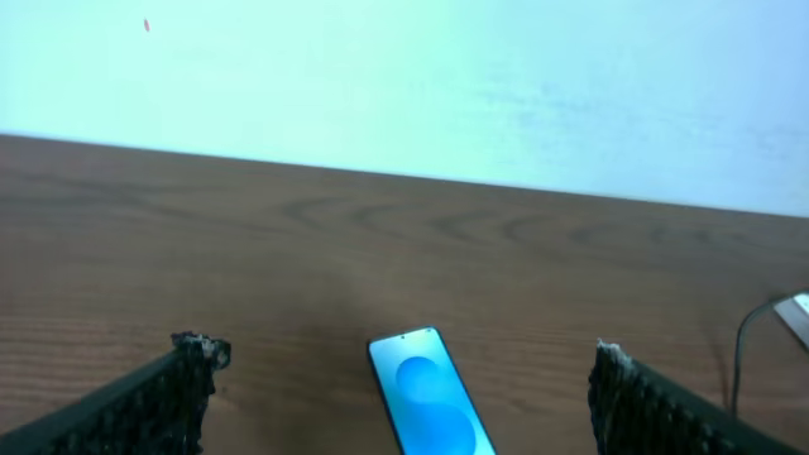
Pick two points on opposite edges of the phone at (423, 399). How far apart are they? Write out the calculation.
True size ≈ 7.3 cm
Edges: (388, 413), (463, 385)
Apparent size = √((463 − 388)² + (413 − 385)²) = 80 px
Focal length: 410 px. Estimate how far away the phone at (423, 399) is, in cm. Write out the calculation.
Depth = focal length × true size ÷ apparent size = 410 × 7.3 ÷ 80 = 37.4 cm
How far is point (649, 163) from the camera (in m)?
0.64
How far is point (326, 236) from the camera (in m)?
0.50
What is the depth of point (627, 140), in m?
0.61
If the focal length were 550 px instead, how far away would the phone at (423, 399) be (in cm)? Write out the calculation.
Depth = focal length × true size ÷ apparent size = 550 × 7.3 ÷ 80 = 50.2 cm
